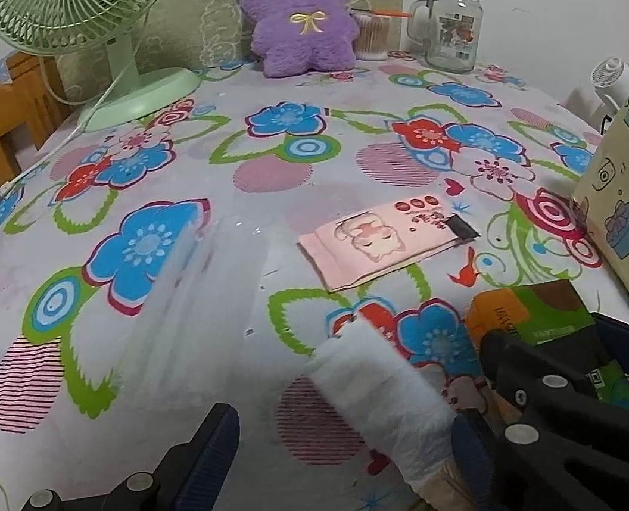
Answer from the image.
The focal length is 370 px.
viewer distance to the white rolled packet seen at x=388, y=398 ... 0.11 m
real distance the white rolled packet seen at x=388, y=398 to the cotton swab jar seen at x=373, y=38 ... 0.52 m
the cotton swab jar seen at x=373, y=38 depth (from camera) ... 0.46 m
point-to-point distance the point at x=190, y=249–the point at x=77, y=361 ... 0.09 m
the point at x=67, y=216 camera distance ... 0.24 m
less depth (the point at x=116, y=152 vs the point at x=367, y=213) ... the point at x=367, y=213
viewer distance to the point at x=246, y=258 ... 0.19 m
